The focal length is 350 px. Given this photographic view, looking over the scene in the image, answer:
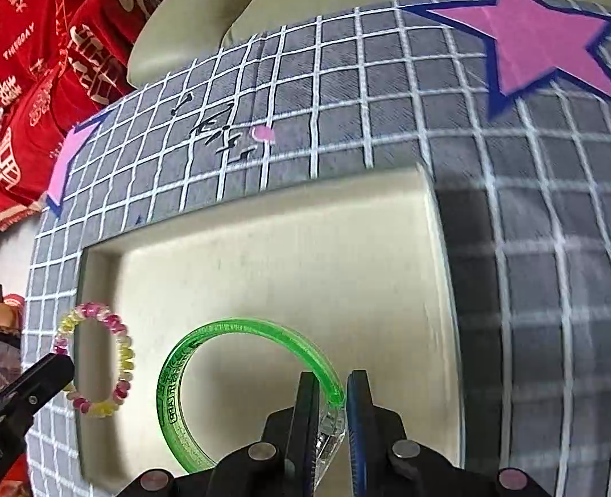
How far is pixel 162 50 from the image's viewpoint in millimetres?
554

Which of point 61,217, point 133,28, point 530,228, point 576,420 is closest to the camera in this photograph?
point 576,420

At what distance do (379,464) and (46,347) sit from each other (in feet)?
1.365

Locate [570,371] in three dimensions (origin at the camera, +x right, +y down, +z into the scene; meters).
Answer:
(0.151, 0.065, 0.148)

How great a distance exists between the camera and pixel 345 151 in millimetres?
244

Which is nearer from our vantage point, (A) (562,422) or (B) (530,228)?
(A) (562,422)

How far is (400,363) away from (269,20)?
22.65 inches

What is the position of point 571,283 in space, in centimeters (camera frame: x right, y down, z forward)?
(15.6, 1.5, 16.2)

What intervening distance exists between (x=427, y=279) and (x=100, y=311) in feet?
0.616

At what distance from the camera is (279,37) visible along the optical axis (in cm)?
32.1

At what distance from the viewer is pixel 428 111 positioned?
0.758 ft

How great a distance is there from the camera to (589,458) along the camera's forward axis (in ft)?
0.409

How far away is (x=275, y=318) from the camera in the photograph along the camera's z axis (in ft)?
0.720

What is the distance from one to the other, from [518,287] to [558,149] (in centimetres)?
10.7

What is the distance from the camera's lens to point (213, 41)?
1.738 feet

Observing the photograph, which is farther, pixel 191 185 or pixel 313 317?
pixel 191 185

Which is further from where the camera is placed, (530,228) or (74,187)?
(74,187)

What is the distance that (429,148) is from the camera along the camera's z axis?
0.729ft

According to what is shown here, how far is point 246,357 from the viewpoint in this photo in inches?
8.59

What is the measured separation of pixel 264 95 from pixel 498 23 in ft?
0.746

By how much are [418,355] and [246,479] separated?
0.147 m

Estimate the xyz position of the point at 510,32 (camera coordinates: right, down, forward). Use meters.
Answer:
(0.175, -0.203, 0.230)

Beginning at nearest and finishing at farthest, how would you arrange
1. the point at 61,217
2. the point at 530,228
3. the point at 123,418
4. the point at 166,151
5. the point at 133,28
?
the point at 530,228 → the point at 123,418 → the point at 166,151 → the point at 61,217 → the point at 133,28
